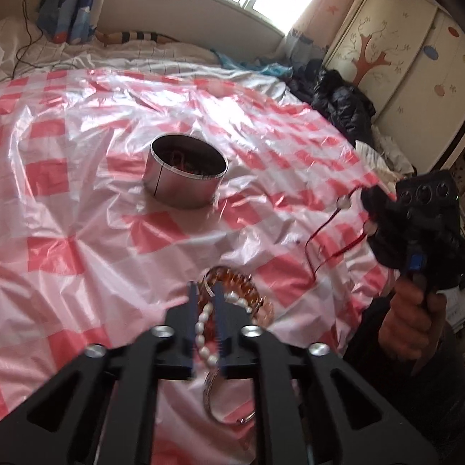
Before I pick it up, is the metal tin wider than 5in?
no
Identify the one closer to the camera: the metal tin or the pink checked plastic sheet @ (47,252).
pink checked plastic sheet
